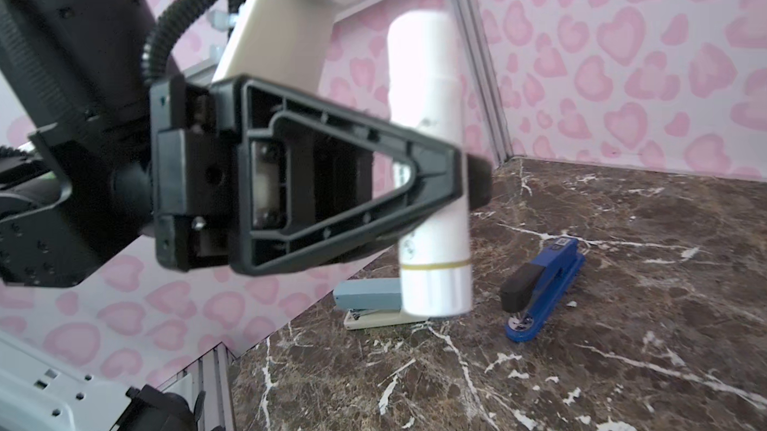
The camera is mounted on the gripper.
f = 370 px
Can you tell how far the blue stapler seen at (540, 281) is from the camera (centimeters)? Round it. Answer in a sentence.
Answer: In this image, the depth of the blue stapler seen at (540, 281) is roughly 42 cm.
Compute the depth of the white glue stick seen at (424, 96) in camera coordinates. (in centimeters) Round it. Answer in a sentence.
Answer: Measured from the camera, the white glue stick seen at (424, 96) is 11 cm away.
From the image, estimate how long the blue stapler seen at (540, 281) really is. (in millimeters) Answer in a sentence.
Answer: The longest measurement of the blue stapler seen at (540, 281) is around 140 mm.
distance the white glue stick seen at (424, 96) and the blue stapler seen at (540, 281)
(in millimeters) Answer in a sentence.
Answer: A string stretched from the white glue stick seen at (424, 96) to the blue stapler seen at (540, 281) would measure 353 mm.
